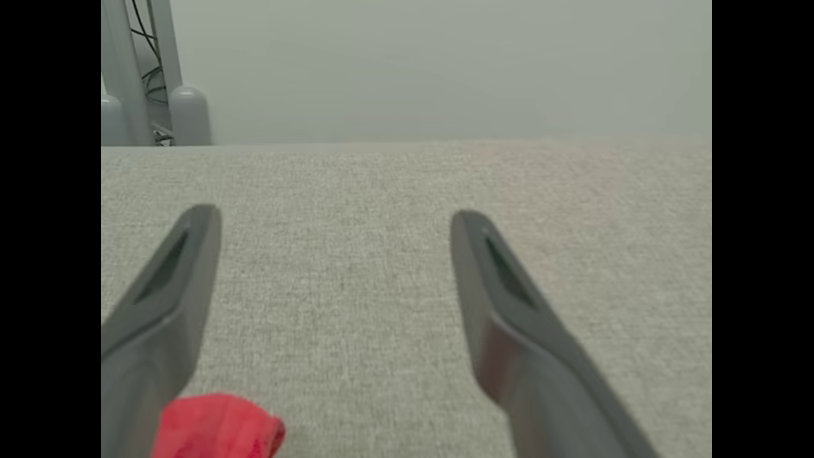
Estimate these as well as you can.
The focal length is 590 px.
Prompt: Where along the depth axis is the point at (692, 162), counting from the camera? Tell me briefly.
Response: Roughly 308 mm from the viewpoint.

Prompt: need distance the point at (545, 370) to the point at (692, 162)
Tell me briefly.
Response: Roughly 268 mm in a straight line.

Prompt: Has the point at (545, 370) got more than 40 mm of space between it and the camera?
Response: yes

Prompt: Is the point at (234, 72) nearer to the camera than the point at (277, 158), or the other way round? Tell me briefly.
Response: Should be the point at (277, 158).

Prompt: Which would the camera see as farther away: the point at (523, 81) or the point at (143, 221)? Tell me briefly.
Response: the point at (523, 81)

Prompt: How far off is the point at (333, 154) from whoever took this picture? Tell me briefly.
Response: I'd say 294 mm.

